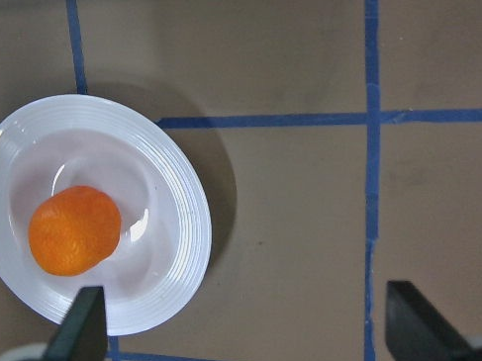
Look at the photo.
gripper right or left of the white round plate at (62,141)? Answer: right
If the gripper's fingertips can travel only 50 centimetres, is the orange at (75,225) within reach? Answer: yep
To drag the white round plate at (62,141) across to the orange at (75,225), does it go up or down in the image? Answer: down
